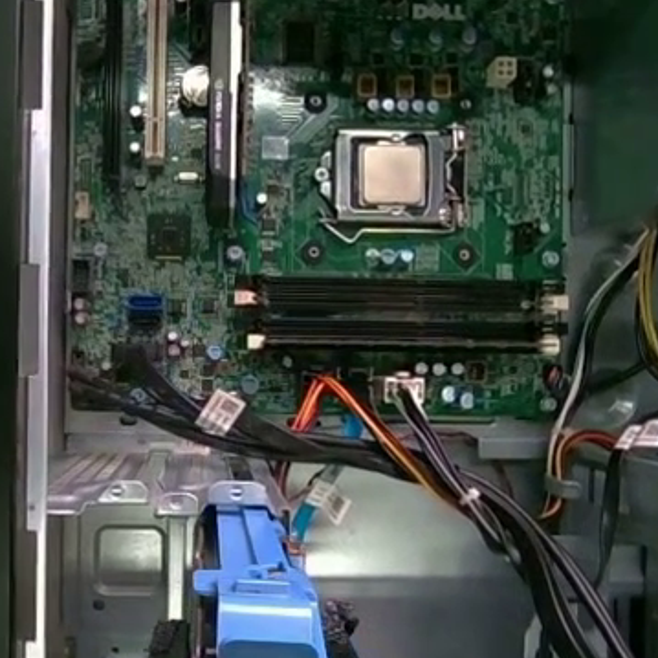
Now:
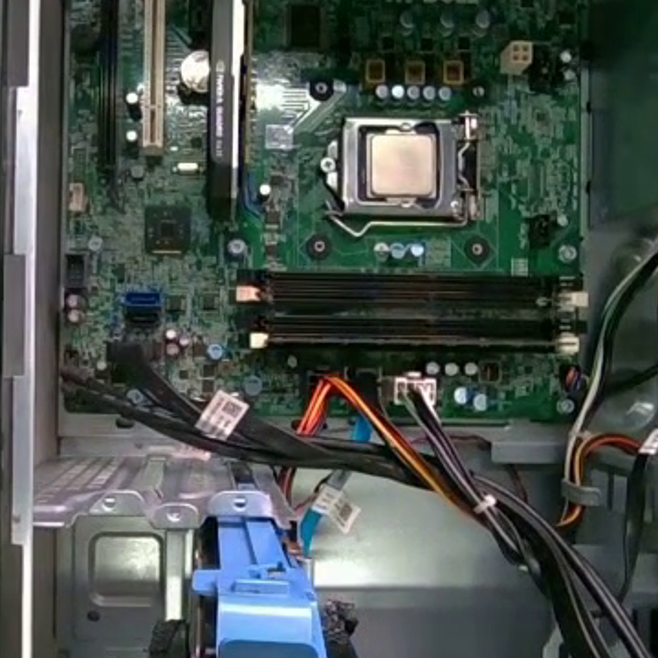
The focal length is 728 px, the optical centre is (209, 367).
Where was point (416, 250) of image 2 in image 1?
[407, 255]
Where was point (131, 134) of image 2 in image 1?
[134, 145]
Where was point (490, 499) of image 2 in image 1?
[474, 492]
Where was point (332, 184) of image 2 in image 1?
[326, 192]
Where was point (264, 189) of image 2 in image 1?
[261, 198]
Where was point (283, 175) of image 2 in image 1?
[279, 184]
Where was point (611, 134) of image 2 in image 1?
[591, 145]
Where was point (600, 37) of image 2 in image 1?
[582, 52]
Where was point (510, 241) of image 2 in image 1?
[495, 247]
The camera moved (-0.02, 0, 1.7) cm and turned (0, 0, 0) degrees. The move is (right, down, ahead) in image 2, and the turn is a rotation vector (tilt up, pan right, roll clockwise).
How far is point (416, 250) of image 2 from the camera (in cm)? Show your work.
In image 1: (407, 255)
Lens distortion: small
With the camera's turn undone = (407, 255) rotated by (0, 0, 0) degrees = (407, 255)
Disparity in x = 407 − 416 = -9 px, too small to triangulate
Estimated depth ≈ 33.5 cm
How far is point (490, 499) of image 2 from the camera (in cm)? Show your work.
In image 1: (474, 492)
Lens distortion: small
With the camera's turn undone = (474, 492) rotated by (0, 0, 0) degrees = (474, 492)
Disparity in x = 474 − 490 = -16 px
Pixels from centre = 474 − 209 = 265 px
Depth = (focal length × move right − pixels from centre × move ahead) / disparity = (728 × (-0.02) − 265 × 1.7) / (-16) = (-14.56 − 450.5) / (-16) = -465.06 / (-16) = 29.1 cm
